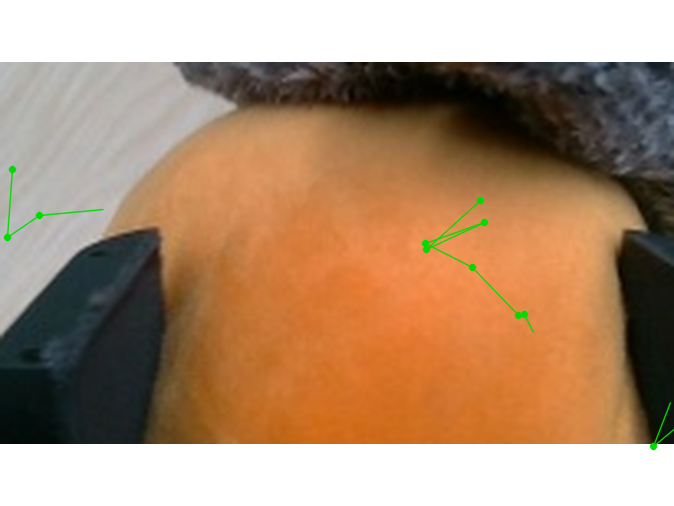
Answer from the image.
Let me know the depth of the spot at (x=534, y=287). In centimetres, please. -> 9.5
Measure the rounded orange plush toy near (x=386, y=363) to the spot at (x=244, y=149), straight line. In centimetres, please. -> 3.6
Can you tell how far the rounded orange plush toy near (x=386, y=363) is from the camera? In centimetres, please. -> 7.7
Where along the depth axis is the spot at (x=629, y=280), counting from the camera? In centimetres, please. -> 8.9
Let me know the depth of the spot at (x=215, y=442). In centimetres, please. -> 7.8
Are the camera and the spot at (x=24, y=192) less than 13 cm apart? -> No.
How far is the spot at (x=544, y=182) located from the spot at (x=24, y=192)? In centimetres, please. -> 21.4
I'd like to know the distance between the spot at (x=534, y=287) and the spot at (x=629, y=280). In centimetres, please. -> 1.2
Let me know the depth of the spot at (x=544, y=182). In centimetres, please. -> 10.3
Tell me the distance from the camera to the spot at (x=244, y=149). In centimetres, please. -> 9.5
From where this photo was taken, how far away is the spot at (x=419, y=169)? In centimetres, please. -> 10.1
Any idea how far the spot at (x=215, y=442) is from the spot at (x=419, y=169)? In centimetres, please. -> 4.7
